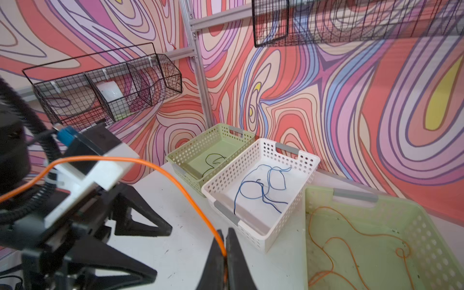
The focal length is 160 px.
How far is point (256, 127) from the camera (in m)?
0.708
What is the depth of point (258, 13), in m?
0.465
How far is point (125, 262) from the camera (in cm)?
15.3
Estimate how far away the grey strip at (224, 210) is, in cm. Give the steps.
Real size ~ 7.6 cm
Opposite edges: (214, 202), (238, 222)
Size in pixels = sqrt((238 - 214)**2 + (222 - 202)**2) = 31 px
Depth = focal length * real size / size in pixels = 160 * 7.6 / 31 = 39.2 cm
